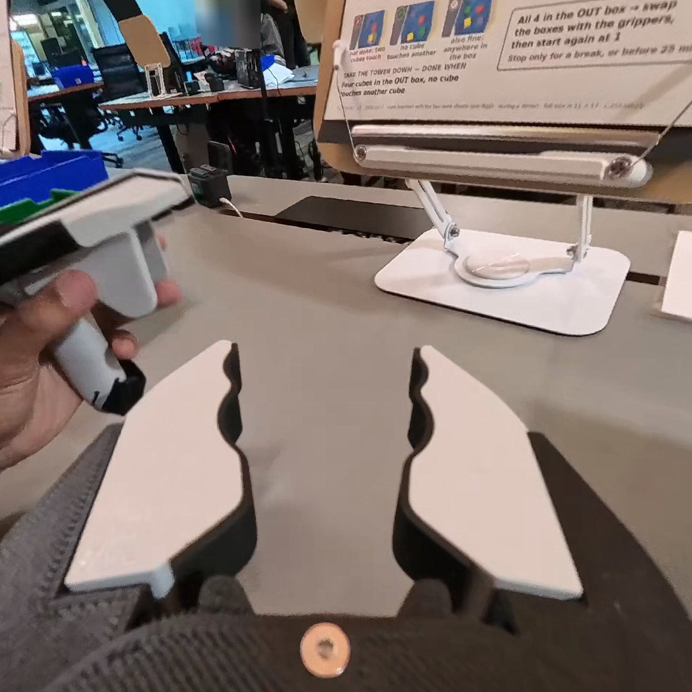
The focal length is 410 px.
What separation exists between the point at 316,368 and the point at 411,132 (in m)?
0.203

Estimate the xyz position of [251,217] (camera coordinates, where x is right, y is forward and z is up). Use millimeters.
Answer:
(-161, 690, 214)

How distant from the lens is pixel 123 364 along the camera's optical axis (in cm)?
25.4

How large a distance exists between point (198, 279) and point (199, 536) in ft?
1.639

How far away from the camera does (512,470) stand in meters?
0.082

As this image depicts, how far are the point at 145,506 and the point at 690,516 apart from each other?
0.282 m

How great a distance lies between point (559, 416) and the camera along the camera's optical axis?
292mm

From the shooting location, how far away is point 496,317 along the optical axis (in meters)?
0.385

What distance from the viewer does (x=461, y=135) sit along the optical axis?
31.0 centimetres

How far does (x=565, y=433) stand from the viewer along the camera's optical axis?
28.0 centimetres

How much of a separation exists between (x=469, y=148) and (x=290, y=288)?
0.776ft

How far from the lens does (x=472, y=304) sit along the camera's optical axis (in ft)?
1.333

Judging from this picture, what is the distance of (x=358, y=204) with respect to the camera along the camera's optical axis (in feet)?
2.181

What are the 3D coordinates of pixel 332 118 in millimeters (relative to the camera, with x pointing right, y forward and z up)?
(-14, 372, 200)

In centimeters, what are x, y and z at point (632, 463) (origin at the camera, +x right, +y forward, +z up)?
(17.6, 25.7, -7.3)

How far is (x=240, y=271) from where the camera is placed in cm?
52.7

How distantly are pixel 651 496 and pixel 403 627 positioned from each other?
25.7 centimetres
